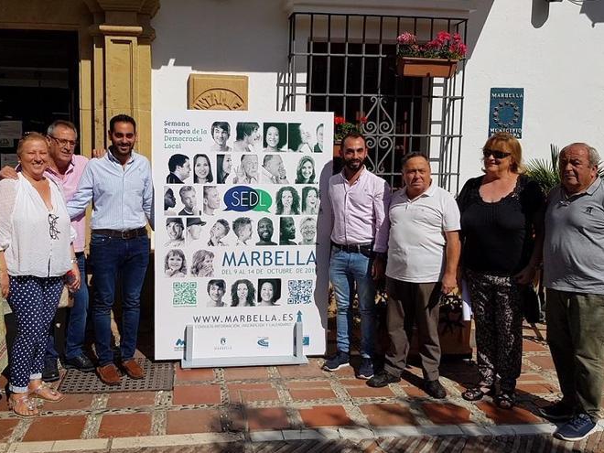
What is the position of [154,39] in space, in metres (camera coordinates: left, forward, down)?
(1.40, 5.55, -1.76)

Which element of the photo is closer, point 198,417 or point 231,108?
point 198,417

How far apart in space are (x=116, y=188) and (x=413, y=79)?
3404 millimetres

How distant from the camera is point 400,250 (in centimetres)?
419

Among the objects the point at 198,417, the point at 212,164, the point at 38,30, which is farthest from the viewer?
the point at 38,30

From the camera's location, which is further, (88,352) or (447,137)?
(447,137)

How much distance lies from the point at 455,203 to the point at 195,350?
2.22 meters

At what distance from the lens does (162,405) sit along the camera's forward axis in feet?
12.8

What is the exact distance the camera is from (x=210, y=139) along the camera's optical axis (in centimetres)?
442

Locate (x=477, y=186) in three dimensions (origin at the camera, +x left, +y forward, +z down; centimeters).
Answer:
(-120, 418, -28)

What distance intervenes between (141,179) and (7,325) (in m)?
1.90

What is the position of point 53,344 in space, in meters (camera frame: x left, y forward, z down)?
(1.86, 4.36, 0.89)

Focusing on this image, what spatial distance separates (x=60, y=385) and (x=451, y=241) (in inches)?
115

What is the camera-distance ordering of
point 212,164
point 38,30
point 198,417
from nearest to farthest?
1. point 198,417
2. point 212,164
3. point 38,30

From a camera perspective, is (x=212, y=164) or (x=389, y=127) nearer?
(x=212, y=164)

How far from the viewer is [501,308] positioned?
4.07 m

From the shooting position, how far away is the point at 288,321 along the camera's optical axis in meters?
4.73

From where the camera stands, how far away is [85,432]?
3.50 m

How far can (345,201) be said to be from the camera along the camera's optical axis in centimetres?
445

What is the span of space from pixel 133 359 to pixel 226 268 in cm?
98

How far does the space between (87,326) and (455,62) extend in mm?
4196

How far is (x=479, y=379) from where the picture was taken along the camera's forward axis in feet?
14.2

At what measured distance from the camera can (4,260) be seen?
3527mm
